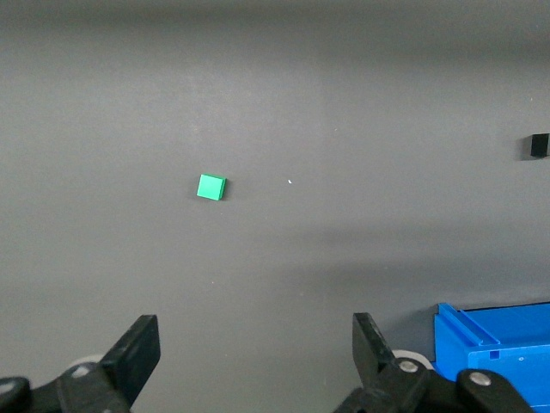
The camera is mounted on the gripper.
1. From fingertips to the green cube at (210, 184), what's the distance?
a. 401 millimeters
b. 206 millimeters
a.
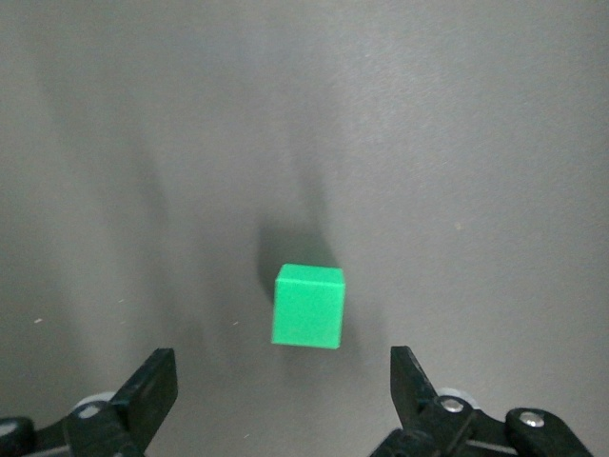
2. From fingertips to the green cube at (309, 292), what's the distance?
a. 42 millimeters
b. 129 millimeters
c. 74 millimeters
a.
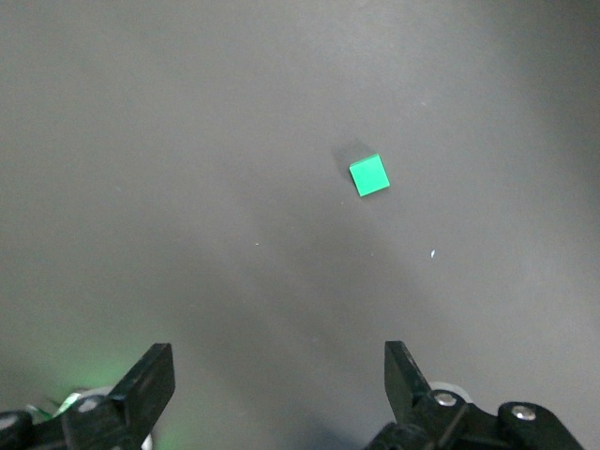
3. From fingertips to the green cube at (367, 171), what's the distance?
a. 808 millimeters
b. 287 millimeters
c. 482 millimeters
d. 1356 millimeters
b.
